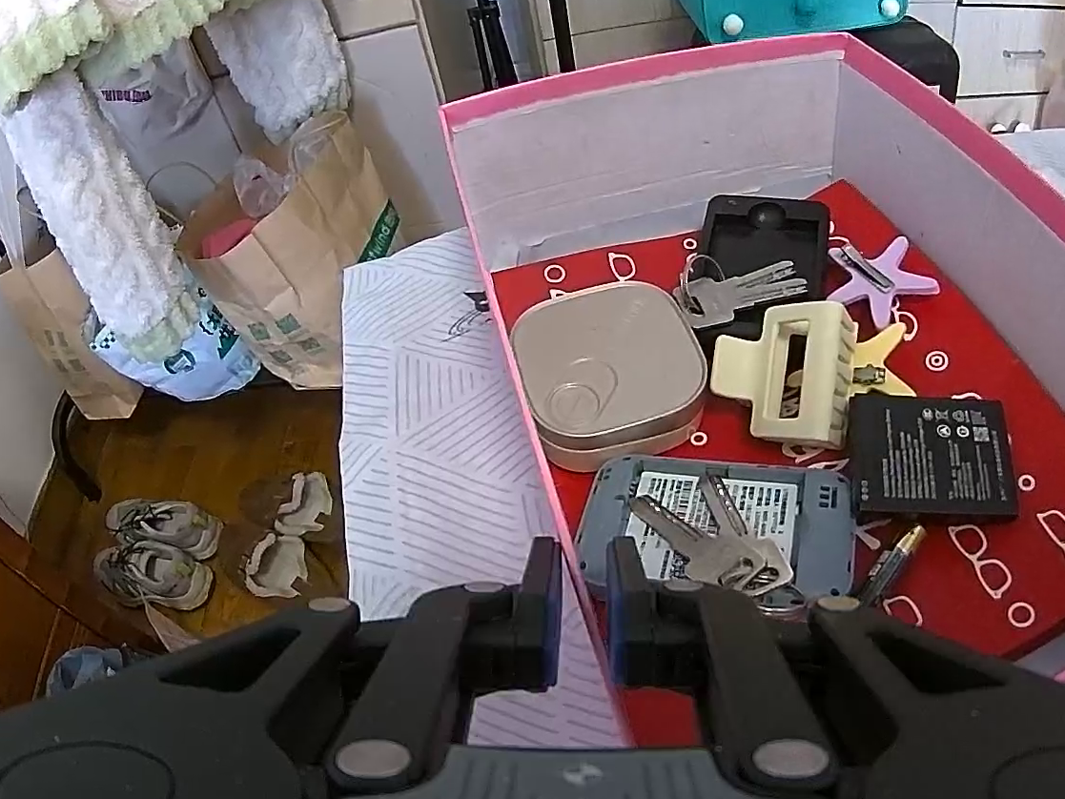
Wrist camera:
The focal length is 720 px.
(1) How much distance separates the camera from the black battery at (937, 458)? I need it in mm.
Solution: 234 mm
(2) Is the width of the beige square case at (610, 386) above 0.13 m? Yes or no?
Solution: no
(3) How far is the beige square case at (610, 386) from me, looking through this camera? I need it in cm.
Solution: 27.5 cm
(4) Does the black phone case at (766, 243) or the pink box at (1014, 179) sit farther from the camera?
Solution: the black phone case
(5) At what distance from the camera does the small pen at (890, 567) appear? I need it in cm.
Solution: 21.6 cm
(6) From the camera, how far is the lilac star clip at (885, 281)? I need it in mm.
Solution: 291 mm
